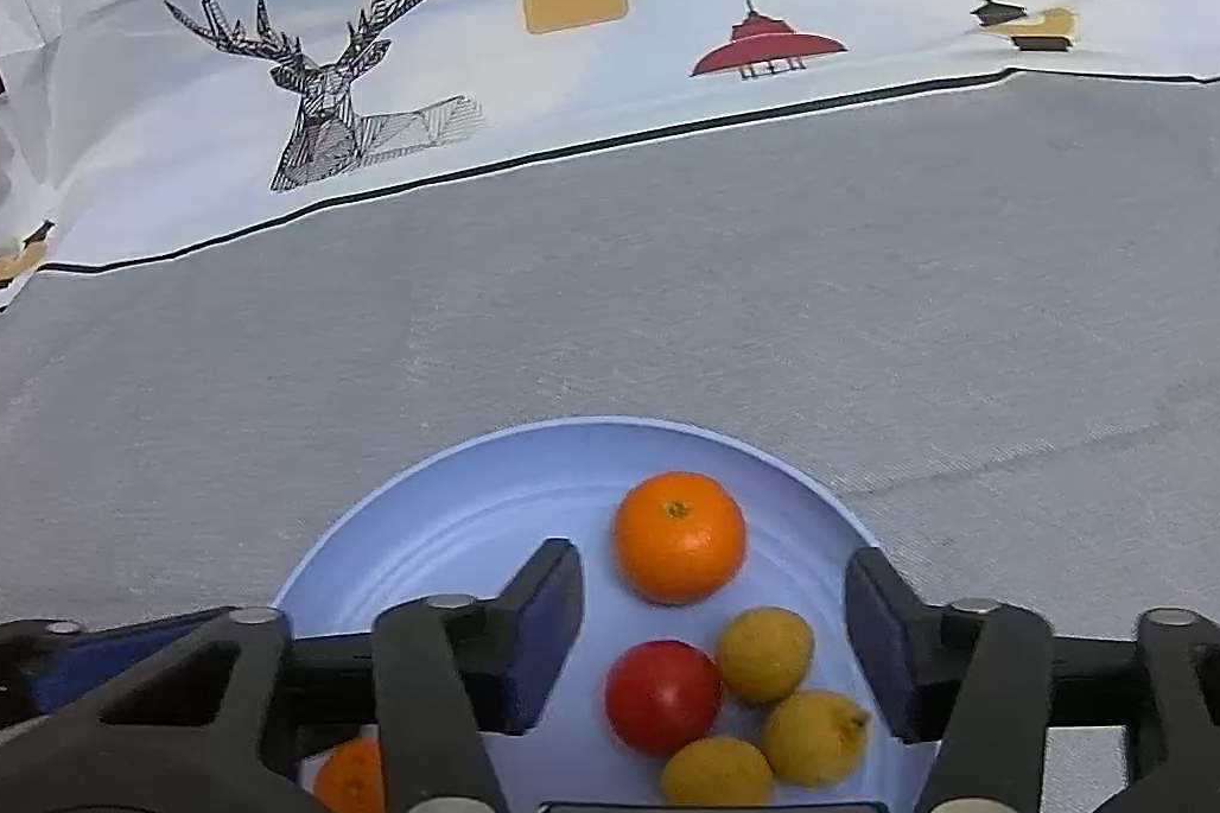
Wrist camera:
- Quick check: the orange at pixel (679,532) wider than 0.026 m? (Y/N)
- Y
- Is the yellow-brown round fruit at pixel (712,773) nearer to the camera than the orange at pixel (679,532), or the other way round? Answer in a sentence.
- In the comparison between the orange at pixel (679,532) and the yellow-brown round fruit at pixel (712,773), the closer to the camera is the yellow-brown round fruit.
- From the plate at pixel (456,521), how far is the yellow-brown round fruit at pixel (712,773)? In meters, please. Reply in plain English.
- Straight-line distance, the plate at pixel (456,521) to the yellow-brown round fruit at pixel (712,773): 0.124 m.
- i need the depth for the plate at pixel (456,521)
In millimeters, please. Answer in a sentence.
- The distance between the lens and the plate at pixel (456,521) is 281 mm.
